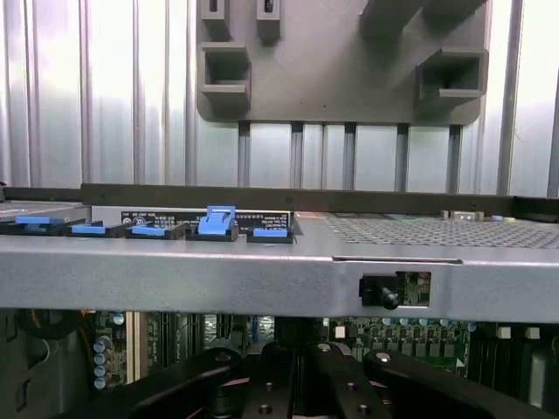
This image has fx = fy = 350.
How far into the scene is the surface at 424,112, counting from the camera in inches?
9.9
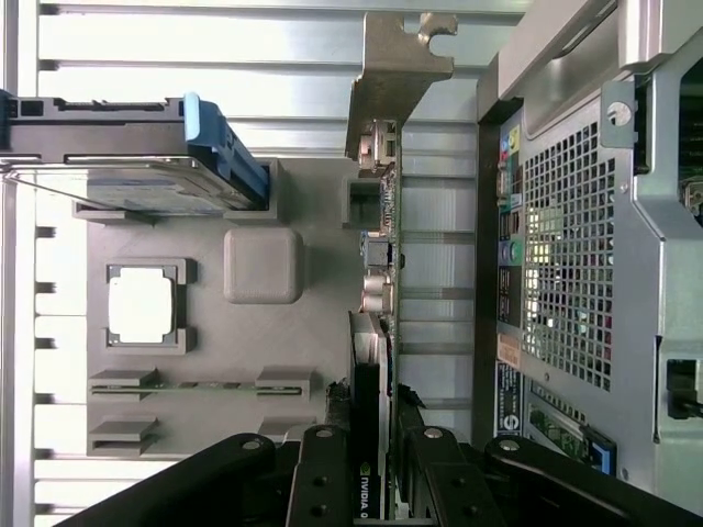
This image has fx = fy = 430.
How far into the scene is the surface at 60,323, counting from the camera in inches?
12.2
